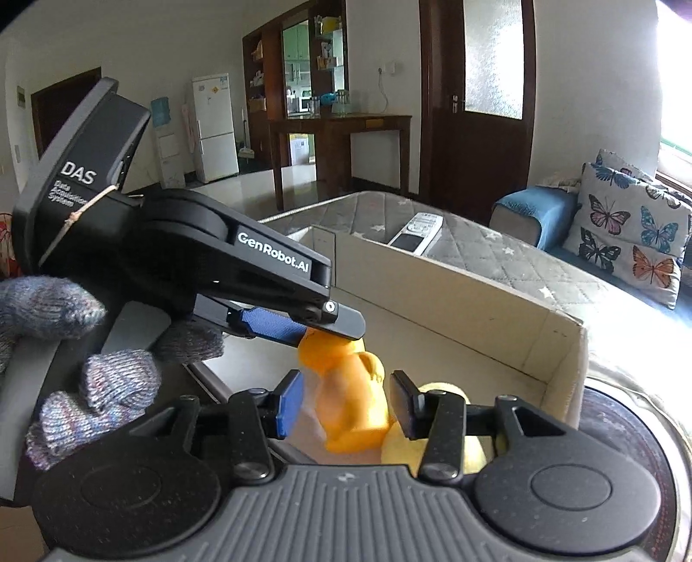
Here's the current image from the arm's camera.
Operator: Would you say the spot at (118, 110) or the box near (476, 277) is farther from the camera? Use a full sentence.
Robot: From the camera's viewpoint, the farther of the spot at (118, 110) and the box near (476, 277) is the box near (476, 277).
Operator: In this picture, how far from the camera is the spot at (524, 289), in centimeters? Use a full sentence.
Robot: The spot at (524, 289) is at a depth of 35.6 centimeters.
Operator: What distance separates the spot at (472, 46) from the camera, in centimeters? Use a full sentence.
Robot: Measured from the camera, the spot at (472, 46) is 166.7 centimeters away.
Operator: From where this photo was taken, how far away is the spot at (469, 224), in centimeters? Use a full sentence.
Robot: In this image, the depth of the spot at (469, 224) is roughly 52.3 centimeters.
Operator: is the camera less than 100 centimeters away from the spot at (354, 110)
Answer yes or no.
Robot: No.
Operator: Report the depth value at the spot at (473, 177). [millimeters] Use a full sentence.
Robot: The spot at (473, 177) sits 2054 millimeters from the camera.
